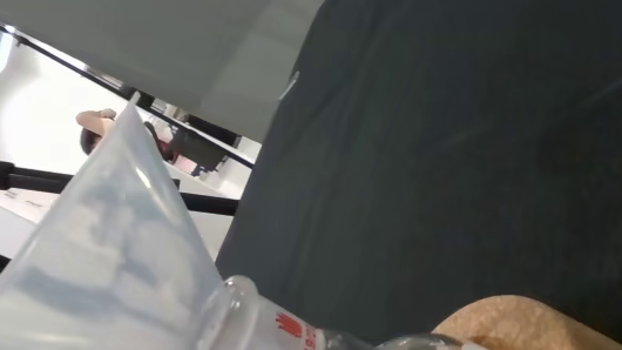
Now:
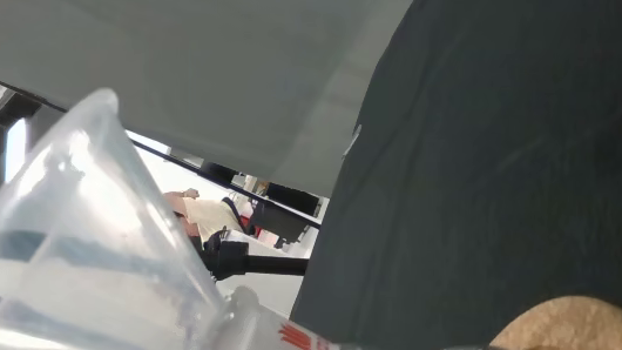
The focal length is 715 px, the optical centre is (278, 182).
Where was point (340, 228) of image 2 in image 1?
[273, 176]
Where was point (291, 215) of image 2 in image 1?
[213, 146]
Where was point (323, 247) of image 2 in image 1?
[254, 192]
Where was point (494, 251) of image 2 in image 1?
[432, 227]
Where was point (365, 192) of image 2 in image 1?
[301, 144]
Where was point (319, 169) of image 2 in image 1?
[245, 105]
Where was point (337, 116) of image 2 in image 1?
[267, 54]
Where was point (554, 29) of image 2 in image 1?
[504, 21]
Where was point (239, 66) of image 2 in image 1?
out of view
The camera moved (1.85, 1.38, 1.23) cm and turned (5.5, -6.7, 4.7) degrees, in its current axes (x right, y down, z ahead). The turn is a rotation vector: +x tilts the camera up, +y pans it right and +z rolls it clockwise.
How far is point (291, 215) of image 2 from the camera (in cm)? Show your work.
In image 1: (213, 146)
Lens distortion: small
Corrected for the turn = (213, 146) rotated by (-5.5, 6.7, -4.7) degrees = (297, 217)
Shift in x = 297 − 291 = 6 px, too small to triangulate
Estimated depth ≈ 478.1 cm
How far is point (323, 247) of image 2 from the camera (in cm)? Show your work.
In image 1: (254, 192)
Lens distortion: small
Corrected for the turn = (254, 192) rotated by (-5.5, 6.7, -4.7) degrees = (342, 260)
Shift in x = 342 − 323 = 19 px
Pixels from centre = 342 − 278 = 64 px
Depth = (focal length × move right − pixels from centre × move ahead) ÷ shift = (715 × 1.85 − 64 × 1.23) ÷ 19 = (1322.75 − 78.72) ÷ 19 = 1244.03 ÷ 19 = 65.5 cm
